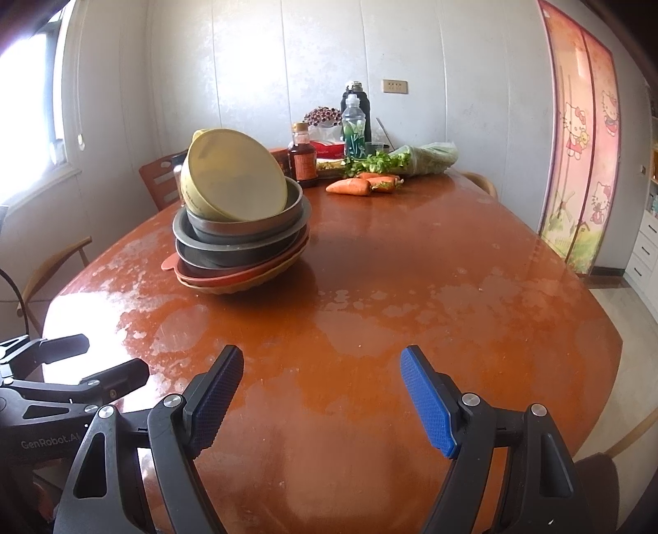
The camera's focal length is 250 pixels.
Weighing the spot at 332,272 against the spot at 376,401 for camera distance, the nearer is the spot at 376,401.
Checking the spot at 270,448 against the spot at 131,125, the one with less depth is the spot at 270,448.
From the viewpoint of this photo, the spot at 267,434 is 5.0 inches away.
